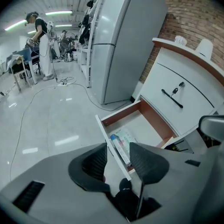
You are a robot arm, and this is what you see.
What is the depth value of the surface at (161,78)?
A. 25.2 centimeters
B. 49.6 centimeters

A

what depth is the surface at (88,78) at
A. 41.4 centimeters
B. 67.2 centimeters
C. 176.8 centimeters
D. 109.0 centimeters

D

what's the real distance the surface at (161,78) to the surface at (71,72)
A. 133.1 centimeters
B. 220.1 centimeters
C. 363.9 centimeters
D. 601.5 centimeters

B

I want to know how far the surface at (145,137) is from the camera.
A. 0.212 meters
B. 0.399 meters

B

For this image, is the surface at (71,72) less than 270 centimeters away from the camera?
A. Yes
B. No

A

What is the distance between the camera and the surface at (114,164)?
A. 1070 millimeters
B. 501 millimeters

B

